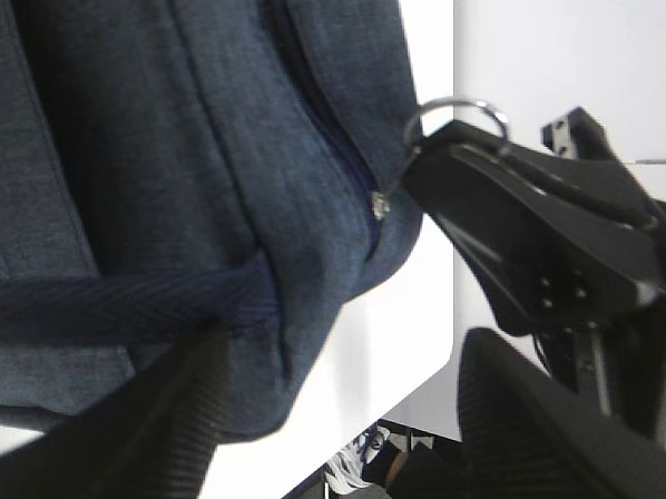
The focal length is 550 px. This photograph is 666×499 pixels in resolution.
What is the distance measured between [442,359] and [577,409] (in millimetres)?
673

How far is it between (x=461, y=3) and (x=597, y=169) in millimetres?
611

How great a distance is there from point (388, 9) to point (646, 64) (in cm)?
54.4

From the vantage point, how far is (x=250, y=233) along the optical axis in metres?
0.129

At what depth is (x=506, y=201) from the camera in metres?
0.154

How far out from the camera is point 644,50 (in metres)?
0.596

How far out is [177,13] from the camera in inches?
4.48

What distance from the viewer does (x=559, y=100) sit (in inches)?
25.99

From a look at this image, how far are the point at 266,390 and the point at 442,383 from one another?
0.713 m

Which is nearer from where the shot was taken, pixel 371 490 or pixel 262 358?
pixel 262 358

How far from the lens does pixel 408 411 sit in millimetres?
860

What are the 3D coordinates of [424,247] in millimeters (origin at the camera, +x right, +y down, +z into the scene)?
(113, -2, 672)

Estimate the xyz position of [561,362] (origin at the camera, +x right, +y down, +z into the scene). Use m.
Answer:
(0.075, 0.037, 0.181)

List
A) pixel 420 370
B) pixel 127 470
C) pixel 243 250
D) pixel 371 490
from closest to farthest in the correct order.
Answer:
pixel 127 470
pixel 243 250
pixel 420 370
pixel 371 490

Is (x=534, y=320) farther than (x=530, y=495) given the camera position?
Yes

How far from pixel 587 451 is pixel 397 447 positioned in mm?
1137

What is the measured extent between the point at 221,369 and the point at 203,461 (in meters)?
0.018

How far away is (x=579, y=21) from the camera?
2.062 ft

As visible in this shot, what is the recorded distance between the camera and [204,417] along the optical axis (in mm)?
105

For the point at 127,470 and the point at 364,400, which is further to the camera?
the point at 364,400

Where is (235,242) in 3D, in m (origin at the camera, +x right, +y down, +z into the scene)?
(-0.023, -0.002, 0.129)

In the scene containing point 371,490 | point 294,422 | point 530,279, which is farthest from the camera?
point 371,490

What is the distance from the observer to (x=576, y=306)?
0.164 m
